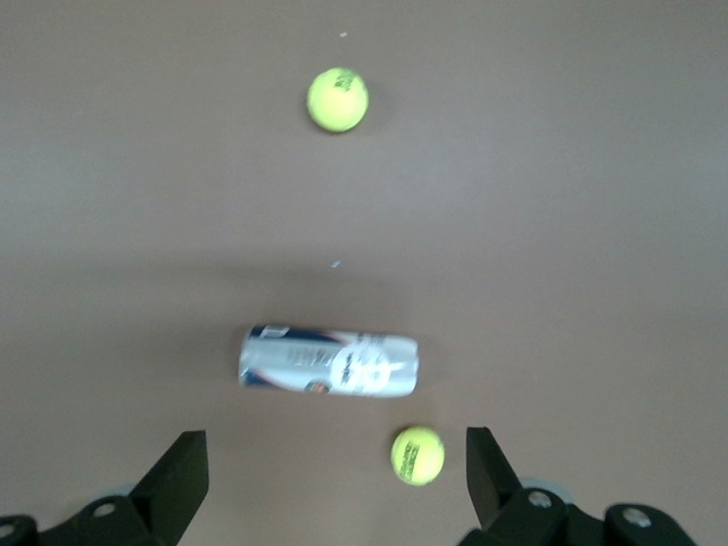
The estimated depth of the tennis ball near [337, 101] from the camera is forty-nine centimetres.
In real life, the can is about twenty-one centimetres long.
A grasp on the tennis ball near [337, 101] requires a jaw opening of about seven centimetres.
The estimated width of the can is seven centimetres.
